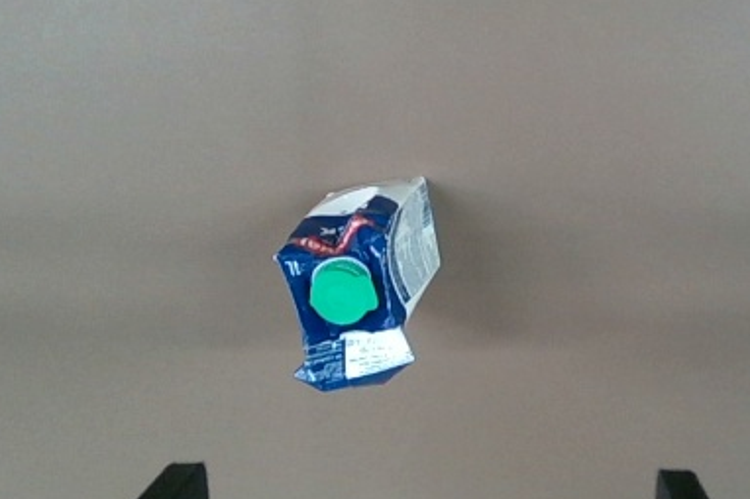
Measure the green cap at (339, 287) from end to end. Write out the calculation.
Real size ~ 3.4 cm
Endpoints: (330, 259), (351, 323)
Size in pixels = sqrt((351 - 330)**2 + (323 - 259)**2) = 67 px
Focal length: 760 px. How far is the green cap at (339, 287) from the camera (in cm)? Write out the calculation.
Distance = focal length * real size / size in pixels = 760 * 3.4 / 67 = 38.6 cm
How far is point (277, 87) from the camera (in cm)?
55.5
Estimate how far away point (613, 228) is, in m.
0.58
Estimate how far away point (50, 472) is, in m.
0.62
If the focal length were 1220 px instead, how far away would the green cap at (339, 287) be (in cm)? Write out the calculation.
Distance = focal length * real size / size in pixels = 1220 * 3.4 / 67 = 61.9 cm
